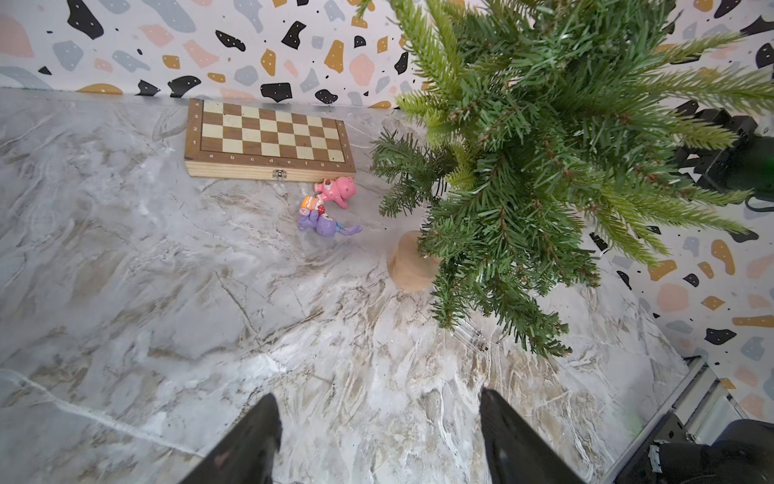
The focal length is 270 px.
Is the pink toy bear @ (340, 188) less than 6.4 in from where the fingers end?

no

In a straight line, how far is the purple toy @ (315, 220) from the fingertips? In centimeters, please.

31.8 cm

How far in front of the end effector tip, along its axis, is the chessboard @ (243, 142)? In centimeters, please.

36.5 cm

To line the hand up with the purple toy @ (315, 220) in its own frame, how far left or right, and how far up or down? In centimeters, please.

9.4 cm left; 4.9 cm down

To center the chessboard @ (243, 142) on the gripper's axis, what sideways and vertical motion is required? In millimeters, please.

206 mm left; 43 mm up

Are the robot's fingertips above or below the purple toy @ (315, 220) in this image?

below

